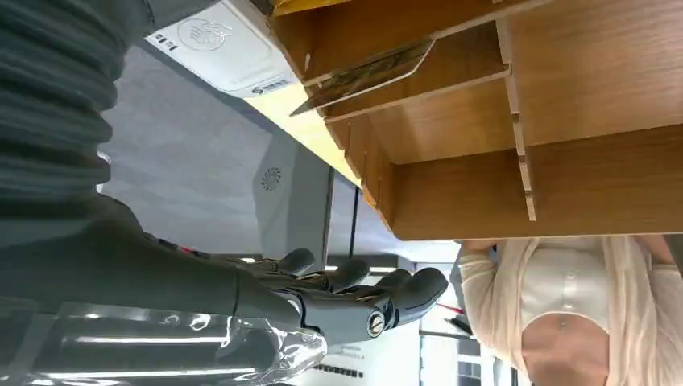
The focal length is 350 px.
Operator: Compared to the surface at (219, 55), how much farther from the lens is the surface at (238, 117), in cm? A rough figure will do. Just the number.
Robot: 167
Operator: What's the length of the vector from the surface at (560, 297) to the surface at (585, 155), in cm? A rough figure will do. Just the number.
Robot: 75
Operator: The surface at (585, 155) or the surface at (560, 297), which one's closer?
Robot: surface at (585, 155)
